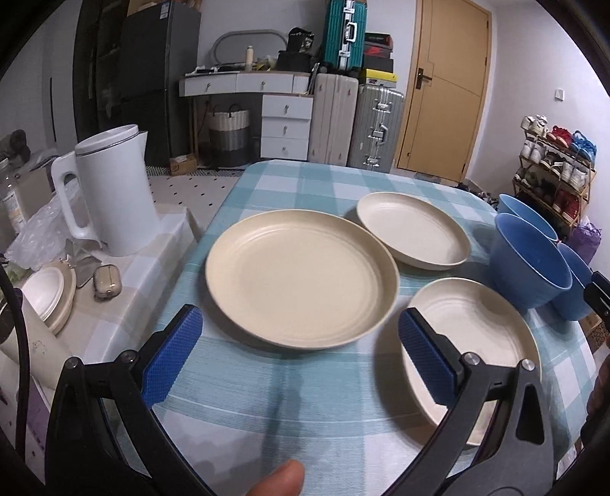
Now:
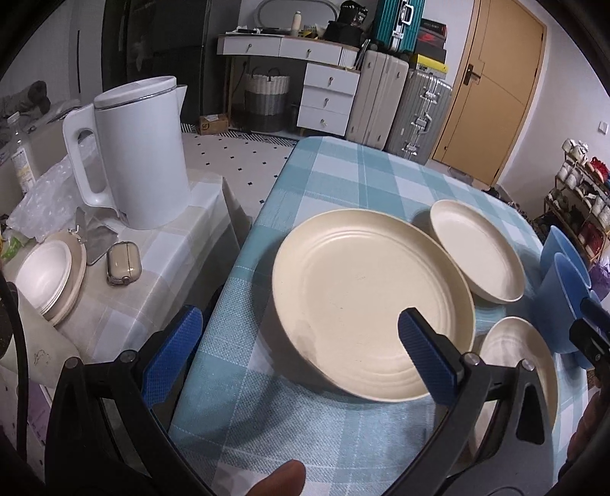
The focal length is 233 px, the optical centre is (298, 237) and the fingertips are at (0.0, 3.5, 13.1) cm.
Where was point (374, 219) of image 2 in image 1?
[299, 215]
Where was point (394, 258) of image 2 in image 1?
[321, 245]
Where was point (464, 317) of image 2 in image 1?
[388, 282]
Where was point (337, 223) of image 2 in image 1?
[264, 223]
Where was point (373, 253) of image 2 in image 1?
[300, 243]
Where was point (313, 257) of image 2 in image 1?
[244, 252]
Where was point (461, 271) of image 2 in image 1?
[386, 246]
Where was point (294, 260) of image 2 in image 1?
[228, 253]
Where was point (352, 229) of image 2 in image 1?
[279, 226]
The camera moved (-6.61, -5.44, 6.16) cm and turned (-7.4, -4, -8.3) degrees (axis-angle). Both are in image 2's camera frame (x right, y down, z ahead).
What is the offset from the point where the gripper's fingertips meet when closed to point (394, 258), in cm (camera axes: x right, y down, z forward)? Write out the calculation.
Same point in image 1: (321, 245)
Lens distortion: too large to triangulate
Depth by eye ≈ 28.1 cm
Right of the camera ≈ 12.4 cm
Down from the camera ≈ 2.6 cm
From the fingertips = (right, down, depth) - fingertips = (12.4, 2.6, 28.1) - (0.0, 3.5, 13.1) = (12.4, -0.9, 15.0) cm
Would closing now pinch that exact spot? no
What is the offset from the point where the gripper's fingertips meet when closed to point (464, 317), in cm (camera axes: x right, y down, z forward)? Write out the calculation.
Same point in image 1: (388, 282)
Lens distortion: too large to triangulate
Depth by eye ≈ 20.7 cm
Right of the camera ≈ 19.2 cm
Down from the camera ≈ 9.2 cm
From the fingertips = (right, down, depth) - fingertips = (19.2, 9.2, 20.7) - (0.0, 3.5, 13.1) = (19.2, 5.7, 7.6) cm
Would closing now pinch that exact spot? no
